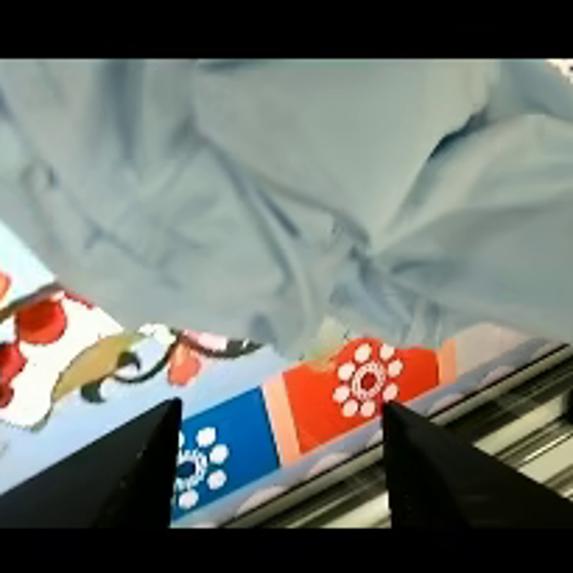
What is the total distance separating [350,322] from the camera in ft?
1.451

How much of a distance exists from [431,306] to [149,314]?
0.198m

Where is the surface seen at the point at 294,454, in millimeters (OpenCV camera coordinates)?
(6, 118, 469)

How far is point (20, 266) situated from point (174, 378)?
0.376ft

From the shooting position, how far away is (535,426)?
59.1 centimetres

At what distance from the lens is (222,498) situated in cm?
44.7

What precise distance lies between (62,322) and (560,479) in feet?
1.585

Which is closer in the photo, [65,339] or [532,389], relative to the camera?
[65,339]

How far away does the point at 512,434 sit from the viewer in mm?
581

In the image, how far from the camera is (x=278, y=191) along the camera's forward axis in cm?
37.5

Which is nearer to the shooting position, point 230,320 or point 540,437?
point 230,320

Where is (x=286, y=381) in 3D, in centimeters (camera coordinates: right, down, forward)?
(0.0, 6.3, 44.1)

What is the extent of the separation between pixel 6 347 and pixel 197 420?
127 millimetres

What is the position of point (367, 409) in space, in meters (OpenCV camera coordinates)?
(0.059, 0.090, 0.491)

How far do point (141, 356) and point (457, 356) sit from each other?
0.253 meters

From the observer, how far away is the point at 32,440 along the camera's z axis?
0.360m

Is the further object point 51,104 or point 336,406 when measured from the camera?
point 336,406

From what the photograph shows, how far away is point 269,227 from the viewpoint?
1.248 feet

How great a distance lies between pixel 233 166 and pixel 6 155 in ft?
0.378

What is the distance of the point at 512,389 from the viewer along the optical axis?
22.23 inches

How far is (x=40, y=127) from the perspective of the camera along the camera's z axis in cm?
31.1
